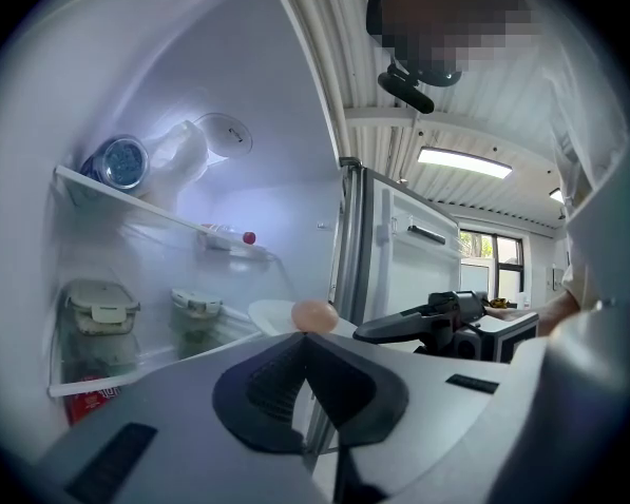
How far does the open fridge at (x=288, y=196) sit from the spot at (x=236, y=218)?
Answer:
18.0 centimeters
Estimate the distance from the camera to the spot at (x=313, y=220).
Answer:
39.1 centimeters
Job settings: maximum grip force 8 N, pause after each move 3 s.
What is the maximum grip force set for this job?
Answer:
The maximum grip force is 8 N.
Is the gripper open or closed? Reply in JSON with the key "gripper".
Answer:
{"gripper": "open"}
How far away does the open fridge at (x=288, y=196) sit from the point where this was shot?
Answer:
42.4 centimeters
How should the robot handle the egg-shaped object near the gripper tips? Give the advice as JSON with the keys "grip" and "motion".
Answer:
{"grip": "light, just firm enough to stop it slipping", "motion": "slow and smooth, without knocking it on the shelf"}
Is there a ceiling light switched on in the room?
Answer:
Yes, it's lit.
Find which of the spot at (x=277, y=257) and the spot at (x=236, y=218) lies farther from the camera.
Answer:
the spot at (x=236, y=218)
